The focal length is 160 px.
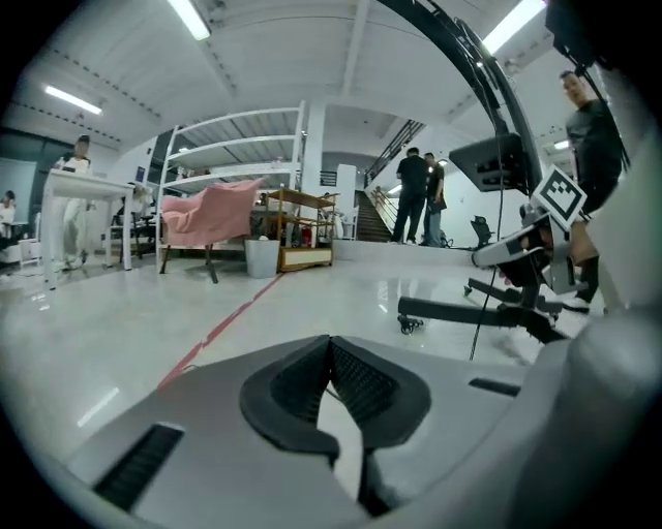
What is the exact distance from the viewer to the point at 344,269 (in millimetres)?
1527

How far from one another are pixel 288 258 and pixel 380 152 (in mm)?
7623

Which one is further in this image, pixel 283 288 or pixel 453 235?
pixel 453 235

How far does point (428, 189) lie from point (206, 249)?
3.206m

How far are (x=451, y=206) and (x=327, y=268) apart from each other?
4503mm

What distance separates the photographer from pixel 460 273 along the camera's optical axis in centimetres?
159.8

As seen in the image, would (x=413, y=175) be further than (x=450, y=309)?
Yes

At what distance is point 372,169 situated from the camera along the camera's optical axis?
6662 millimetres

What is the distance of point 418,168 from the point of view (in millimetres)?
2210

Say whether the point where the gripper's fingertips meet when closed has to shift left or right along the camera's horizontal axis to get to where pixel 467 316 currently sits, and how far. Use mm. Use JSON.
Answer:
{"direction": "right", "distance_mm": 387}

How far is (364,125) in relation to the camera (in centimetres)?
471.1

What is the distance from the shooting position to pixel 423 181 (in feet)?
7.353

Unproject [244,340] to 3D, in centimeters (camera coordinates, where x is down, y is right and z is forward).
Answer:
(21.3, -23.5, 37.3)

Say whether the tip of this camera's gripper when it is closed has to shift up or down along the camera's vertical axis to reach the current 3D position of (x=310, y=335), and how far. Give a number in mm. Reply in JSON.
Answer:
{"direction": "down", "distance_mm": 158}

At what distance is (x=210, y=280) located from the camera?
868mm

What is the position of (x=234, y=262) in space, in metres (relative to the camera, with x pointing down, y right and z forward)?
(0.000, -1.008, 1.496)

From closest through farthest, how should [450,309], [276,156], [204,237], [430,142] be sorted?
[450,309] → [204,237] → [276,156] → [430,142]

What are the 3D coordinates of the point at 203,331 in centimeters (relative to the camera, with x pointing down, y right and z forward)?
(20.7, -38.4, 37.5)

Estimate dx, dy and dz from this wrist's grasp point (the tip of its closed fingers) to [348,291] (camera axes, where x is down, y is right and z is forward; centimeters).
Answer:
(10.5, 8.8, 73.2)

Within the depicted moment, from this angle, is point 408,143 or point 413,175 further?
point 408,143

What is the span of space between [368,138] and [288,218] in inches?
265.83

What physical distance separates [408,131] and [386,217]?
10.012 feet

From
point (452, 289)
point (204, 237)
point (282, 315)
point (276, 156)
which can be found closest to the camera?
point (282, 315)

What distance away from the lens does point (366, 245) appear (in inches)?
88.53

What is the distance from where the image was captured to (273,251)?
1047 millimetres

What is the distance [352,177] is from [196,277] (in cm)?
428.3

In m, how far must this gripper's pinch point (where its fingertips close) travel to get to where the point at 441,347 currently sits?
0.438
